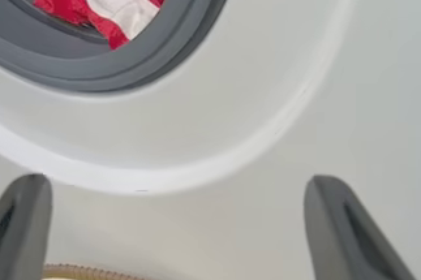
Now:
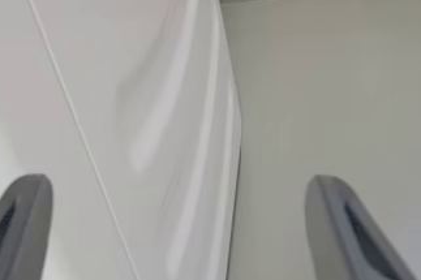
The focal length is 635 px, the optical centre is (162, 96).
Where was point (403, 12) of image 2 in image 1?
out of view
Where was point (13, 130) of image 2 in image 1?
out of view
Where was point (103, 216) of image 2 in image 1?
out of view
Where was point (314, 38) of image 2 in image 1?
out of view
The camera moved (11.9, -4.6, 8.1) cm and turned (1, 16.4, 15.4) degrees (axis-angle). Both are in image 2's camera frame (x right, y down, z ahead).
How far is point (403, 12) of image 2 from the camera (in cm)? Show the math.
Match in image 1: out of view, so can't triangulate
Depth ≈ 87.3 cm
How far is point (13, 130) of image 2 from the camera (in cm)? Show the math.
Match in image 1: out of view, so can't triangulate
Depth ≈ 23.1 cm
